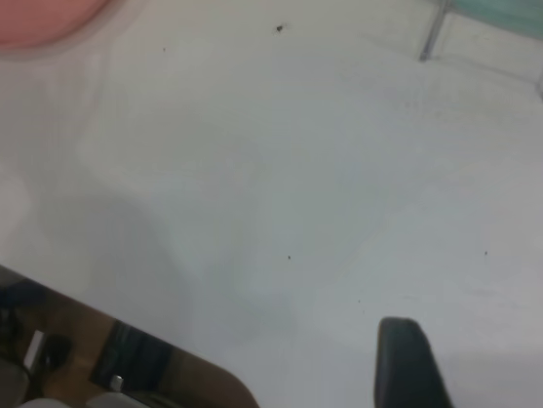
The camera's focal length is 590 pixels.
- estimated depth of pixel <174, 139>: 45.1 centimetres
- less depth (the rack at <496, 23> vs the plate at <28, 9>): the rack
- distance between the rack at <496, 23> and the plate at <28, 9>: 36.9 centimetres
